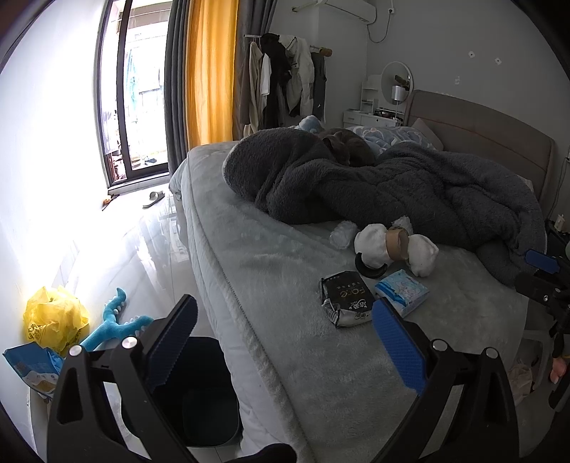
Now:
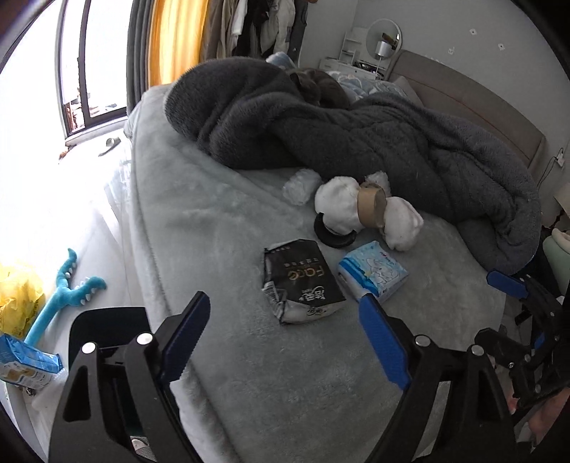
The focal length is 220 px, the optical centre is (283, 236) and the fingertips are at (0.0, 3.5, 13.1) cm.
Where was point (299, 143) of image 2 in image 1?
[338, 201]
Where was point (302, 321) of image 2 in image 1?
[351, 324]
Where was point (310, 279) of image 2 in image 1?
[355, 295]
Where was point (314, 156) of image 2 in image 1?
[350, 210]
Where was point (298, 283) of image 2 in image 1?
[347, 299]
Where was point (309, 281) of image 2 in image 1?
[355, 297]
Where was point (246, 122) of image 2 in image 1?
[297, 186]
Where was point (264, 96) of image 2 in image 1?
[308, 164]
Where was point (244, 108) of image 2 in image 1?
[294, 174]
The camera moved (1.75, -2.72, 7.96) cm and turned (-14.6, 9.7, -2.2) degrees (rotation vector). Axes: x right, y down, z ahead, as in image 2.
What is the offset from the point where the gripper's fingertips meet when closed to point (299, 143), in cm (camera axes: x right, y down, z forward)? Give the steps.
Same point in image 1: (338, 201)
Lens distortion: small
With the camera's turn undone = (338, 201) rotated by (14.6, -9.7, 2.2) degrees = (305, 143)
Parallax in x = 305 - 299 = 6 px, too small to triangulate
Estimated depth ≈ 28.9 cm
Right of the camera ≈ 2.2 cm
Down from the camera ≈ -13.0 cm
From the fingertips = (right, down, depth) - fingertips = (2.2, -13.0, 28.9) - (0.0, 3.5, 13.1) = (2.2, -16.5, 15.8) cm
Between the fingers? no
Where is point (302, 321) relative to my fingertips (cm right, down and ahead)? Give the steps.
Same point in image 1: (351, 324)
Lens distortion: too large to triangulate
Estimated depth ≈ 16.3 cm
Right of the camera ≈ 1.5 cm
Down from the camera ≈ 6.7 cm
From the fingertips = (right, down, depth) - fingertips = (1.5, 6.7, 16.3) - (0.0, 3.5, 13.1) = (1.5, 3.2, 3.2) cm
Between the fingers? no
